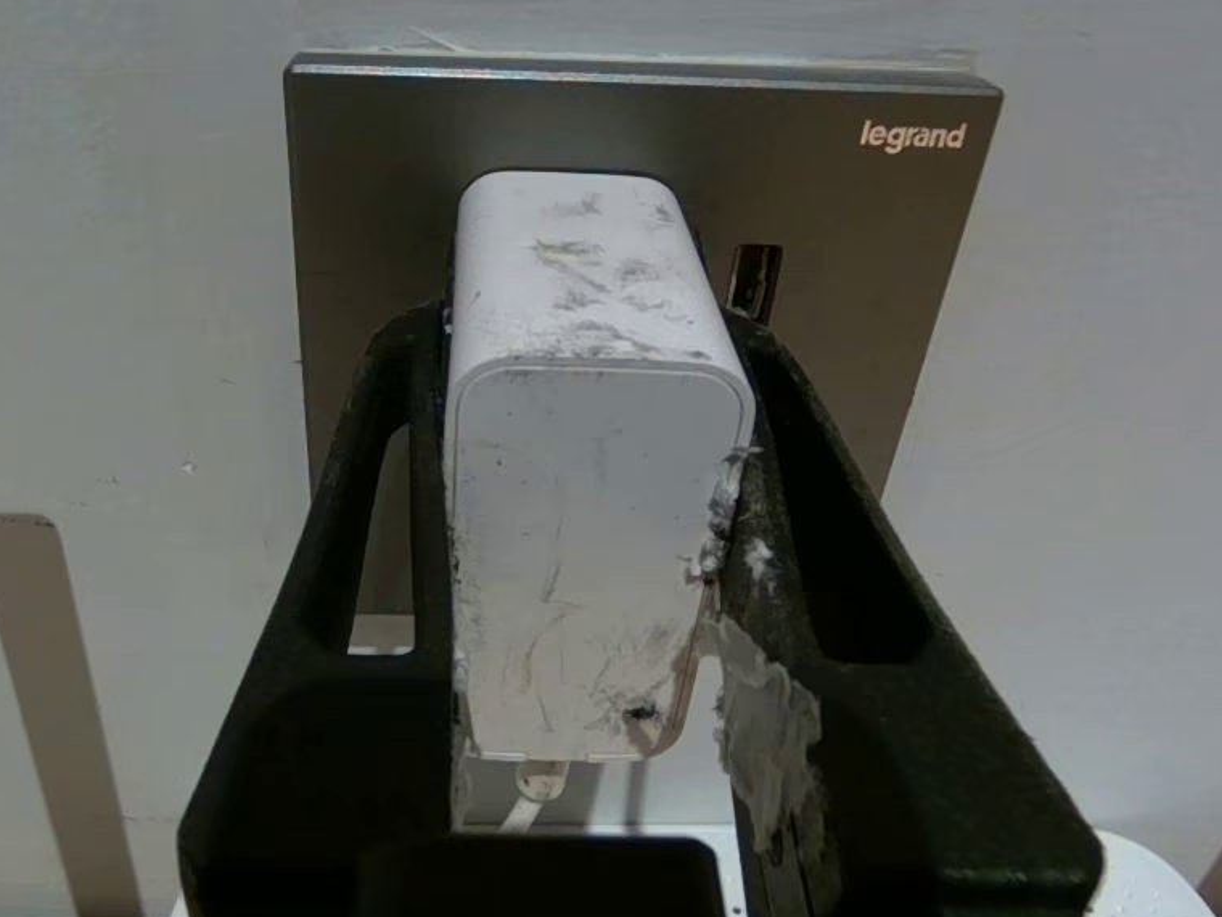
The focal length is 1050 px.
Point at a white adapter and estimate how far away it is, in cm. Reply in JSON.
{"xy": [598, 394], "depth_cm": 9.7}
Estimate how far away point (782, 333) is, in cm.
14.2
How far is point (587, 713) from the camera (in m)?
0.118
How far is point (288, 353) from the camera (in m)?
0.150
